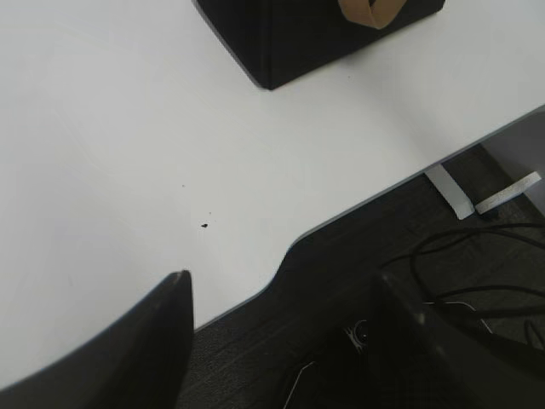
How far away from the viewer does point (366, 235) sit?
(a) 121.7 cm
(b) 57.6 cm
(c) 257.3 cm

(a)

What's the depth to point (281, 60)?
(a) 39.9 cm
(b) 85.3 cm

(a)

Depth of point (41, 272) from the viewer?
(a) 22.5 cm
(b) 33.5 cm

(b)

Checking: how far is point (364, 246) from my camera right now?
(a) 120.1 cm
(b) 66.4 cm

(a)

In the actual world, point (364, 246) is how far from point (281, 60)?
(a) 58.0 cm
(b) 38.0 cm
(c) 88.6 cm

(c)

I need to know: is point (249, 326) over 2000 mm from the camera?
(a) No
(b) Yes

(a)

